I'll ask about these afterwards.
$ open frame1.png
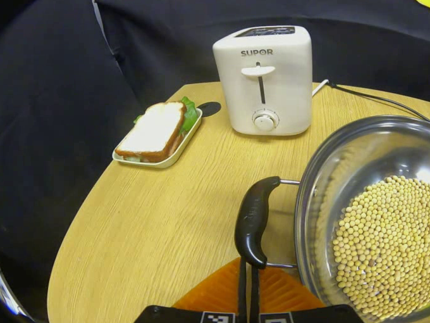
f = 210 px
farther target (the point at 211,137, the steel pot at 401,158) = the point at 211,137
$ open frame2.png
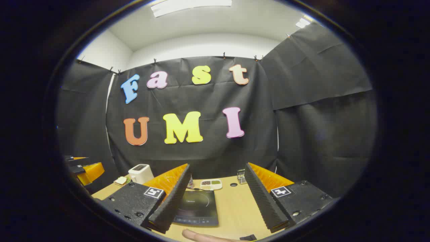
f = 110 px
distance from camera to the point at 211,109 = 99.8 centimetres
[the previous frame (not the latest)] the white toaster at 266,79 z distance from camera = 20.9 centimetres
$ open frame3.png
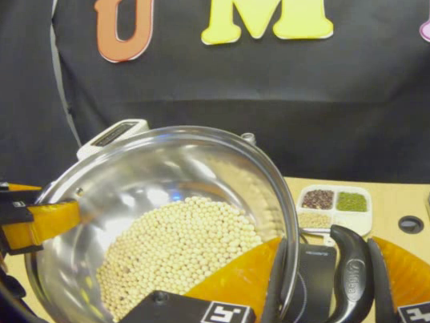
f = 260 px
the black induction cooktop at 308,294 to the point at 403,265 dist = 27.1 centimetres
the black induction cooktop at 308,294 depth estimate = 30.2 centimetres
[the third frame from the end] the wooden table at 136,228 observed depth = 22.6 centimetres
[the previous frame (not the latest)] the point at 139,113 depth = 88.6 centimetres
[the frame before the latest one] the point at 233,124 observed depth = 96.2 centimetres
